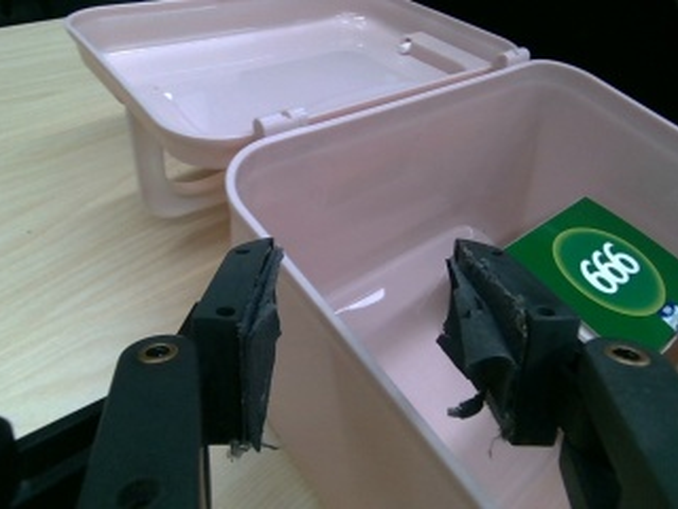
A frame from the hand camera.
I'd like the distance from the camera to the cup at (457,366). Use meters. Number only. cup not found
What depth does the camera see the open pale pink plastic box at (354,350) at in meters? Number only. 0.094
